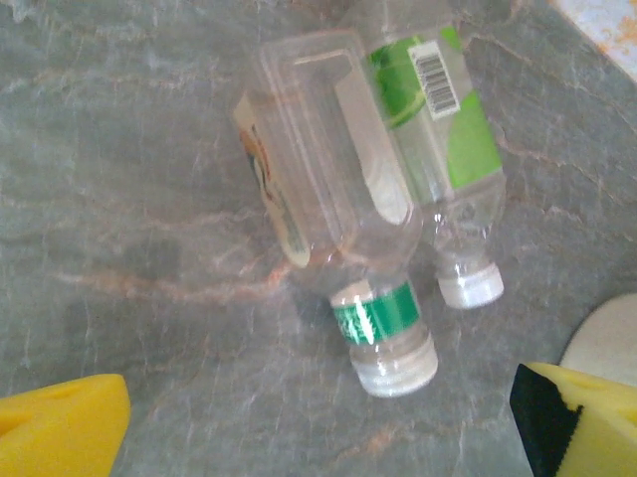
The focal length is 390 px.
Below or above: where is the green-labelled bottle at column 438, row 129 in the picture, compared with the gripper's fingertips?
Above
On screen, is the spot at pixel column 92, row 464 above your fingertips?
No
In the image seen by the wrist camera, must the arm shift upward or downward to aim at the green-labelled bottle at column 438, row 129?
Up
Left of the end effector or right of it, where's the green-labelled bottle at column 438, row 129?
Right
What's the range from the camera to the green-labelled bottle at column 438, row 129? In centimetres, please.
17.9cm
